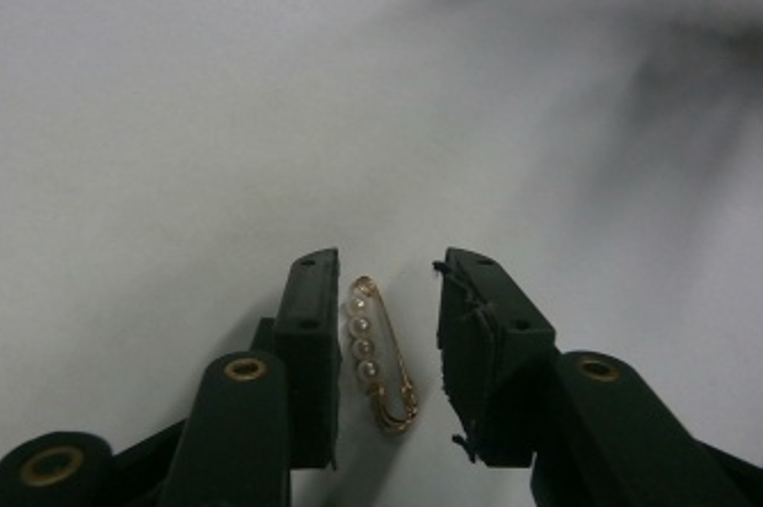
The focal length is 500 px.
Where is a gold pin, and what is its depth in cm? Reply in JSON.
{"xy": [380, 355], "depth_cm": 12.0}
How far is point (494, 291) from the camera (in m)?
0.083
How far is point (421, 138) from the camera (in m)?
0.156
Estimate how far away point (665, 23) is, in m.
0.206
